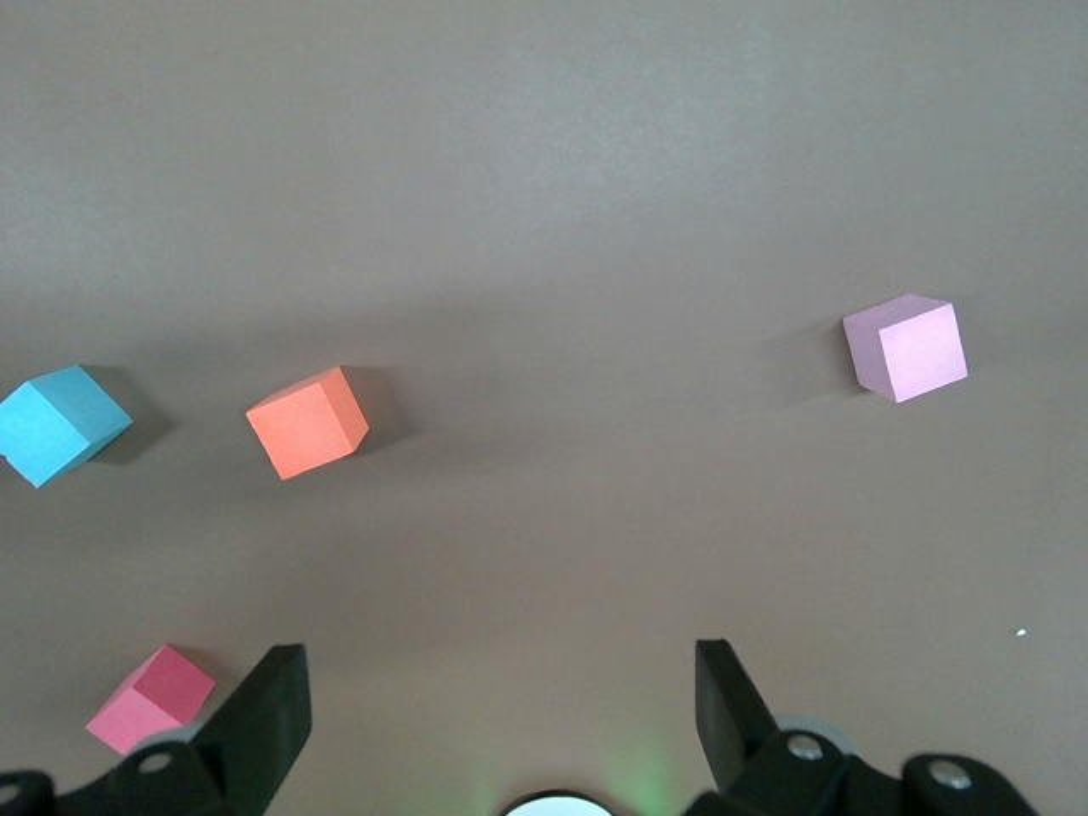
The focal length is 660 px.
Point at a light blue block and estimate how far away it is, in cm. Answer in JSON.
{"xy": [58, 417], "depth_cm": 47.7}
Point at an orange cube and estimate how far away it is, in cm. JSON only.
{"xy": [311, 424], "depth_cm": 49.0}
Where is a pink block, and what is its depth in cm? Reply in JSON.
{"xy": [905, 340], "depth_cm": 49.4}
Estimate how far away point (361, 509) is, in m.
0.575
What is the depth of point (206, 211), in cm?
50.0
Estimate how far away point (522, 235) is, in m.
0.517
